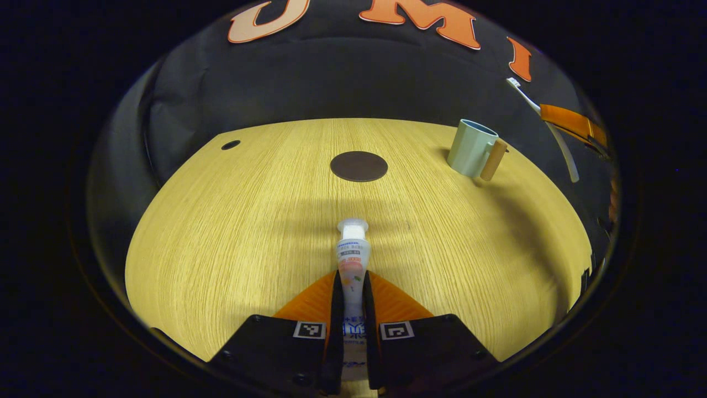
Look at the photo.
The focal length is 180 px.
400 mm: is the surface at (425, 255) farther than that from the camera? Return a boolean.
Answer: false
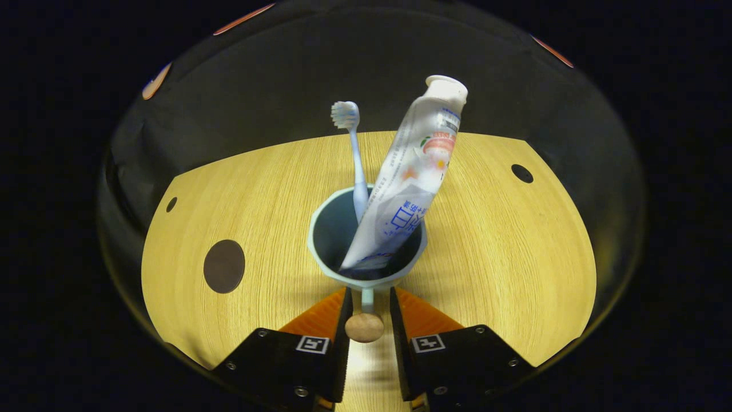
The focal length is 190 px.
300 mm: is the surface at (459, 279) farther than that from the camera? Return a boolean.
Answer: false
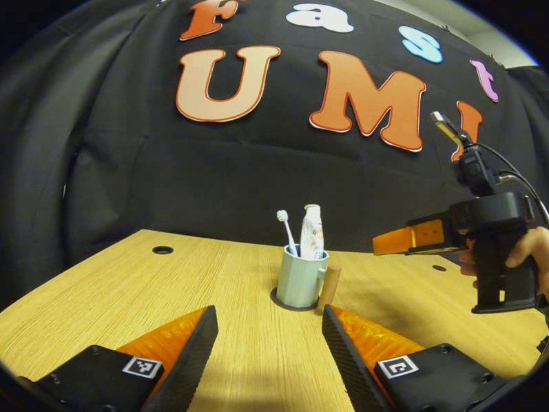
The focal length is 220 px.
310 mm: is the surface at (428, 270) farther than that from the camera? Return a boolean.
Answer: true
